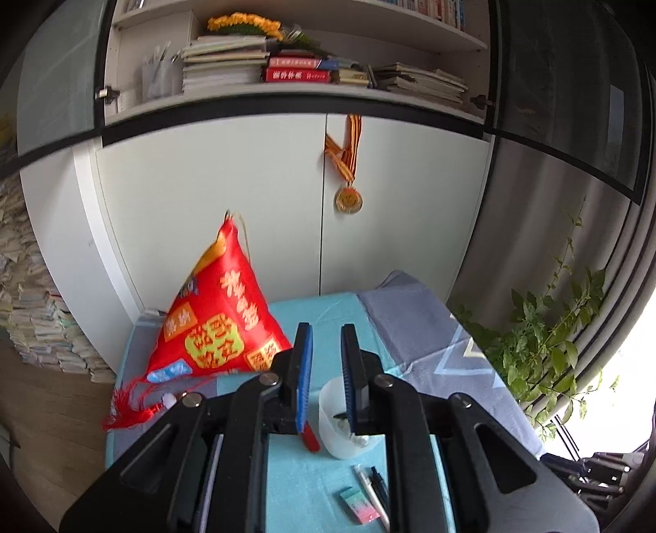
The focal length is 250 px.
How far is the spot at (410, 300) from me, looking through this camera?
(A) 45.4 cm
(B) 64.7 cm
(A) 45.4 cm
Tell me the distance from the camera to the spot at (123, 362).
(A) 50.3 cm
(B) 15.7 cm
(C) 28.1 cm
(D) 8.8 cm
(C) 28.1 cm
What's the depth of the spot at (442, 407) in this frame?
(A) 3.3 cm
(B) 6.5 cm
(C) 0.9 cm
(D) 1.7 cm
(B) 6.5 cm
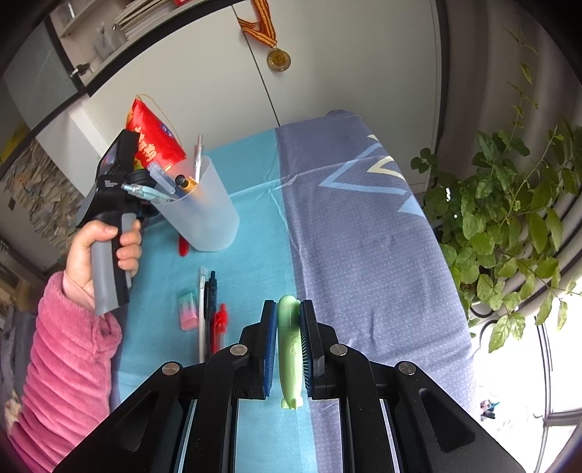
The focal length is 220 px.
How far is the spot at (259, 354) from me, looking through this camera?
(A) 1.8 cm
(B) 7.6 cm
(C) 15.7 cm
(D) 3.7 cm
(B) 7.6 cm
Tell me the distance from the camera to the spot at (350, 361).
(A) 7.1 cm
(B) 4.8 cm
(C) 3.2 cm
(A) 7.1 cm
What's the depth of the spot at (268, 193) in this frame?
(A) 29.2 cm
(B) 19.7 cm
(A) 29.2 cm
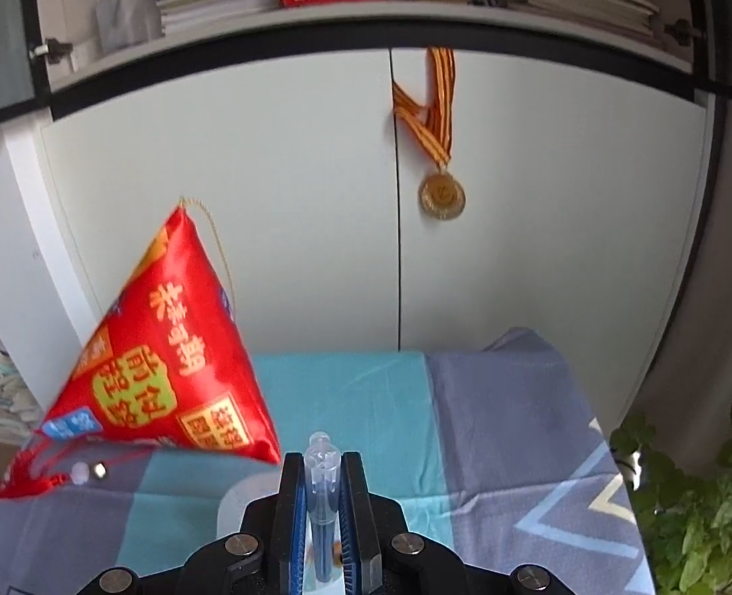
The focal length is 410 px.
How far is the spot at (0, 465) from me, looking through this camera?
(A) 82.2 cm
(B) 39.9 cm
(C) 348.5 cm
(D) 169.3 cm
(A) 82.2 cm
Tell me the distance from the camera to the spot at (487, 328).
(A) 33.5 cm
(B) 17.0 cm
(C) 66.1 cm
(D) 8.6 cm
(C) 66.1 cm
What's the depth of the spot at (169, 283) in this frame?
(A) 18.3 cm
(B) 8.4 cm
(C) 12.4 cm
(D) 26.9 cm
(D) 26.9 cm
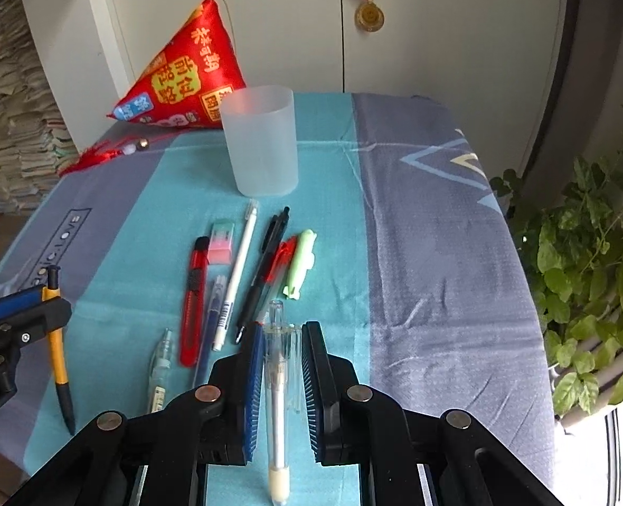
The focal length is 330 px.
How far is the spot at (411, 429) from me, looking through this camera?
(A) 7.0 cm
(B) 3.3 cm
(A) 7.0 cm
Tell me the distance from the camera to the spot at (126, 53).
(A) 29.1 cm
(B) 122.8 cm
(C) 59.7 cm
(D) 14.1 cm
(C) 59.7 cm
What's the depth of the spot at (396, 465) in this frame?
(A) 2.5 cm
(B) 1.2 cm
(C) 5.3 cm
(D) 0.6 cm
(C) 5.3 cm
